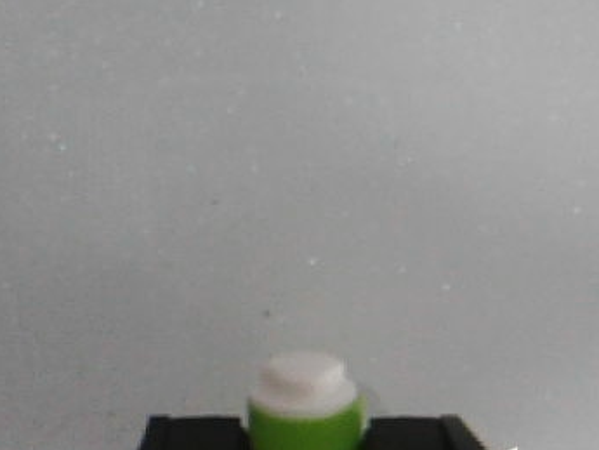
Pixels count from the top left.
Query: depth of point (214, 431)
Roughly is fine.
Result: 104 mm
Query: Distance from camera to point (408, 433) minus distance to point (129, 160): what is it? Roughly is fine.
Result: -21 mm
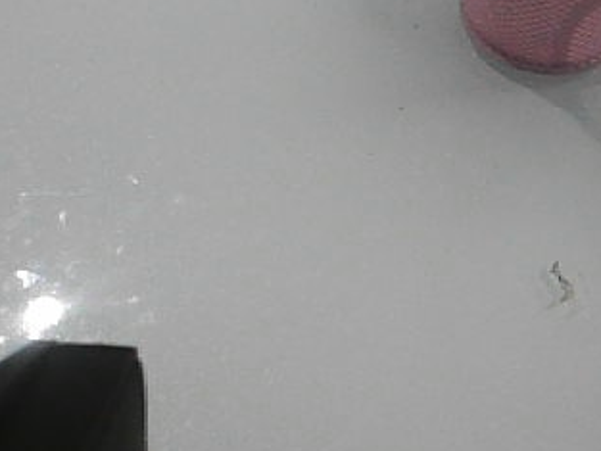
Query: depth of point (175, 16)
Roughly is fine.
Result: 446 mm
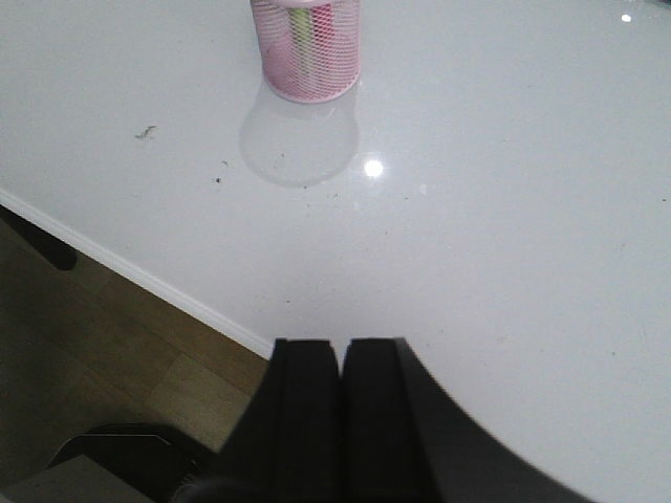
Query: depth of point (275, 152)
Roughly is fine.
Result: 394 mm
